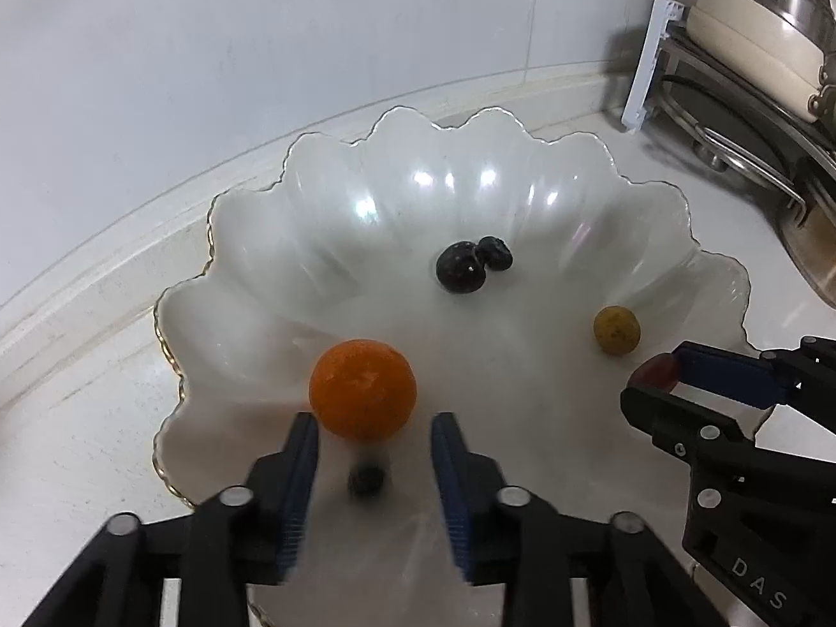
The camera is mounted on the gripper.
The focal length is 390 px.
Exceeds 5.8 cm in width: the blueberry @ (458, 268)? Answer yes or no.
No.

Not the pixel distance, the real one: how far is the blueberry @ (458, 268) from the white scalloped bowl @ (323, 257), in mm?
73 mm.

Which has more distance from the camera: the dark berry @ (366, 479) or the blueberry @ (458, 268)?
The blueberry.

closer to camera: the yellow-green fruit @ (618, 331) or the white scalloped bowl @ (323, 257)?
The yellow-green fruit.

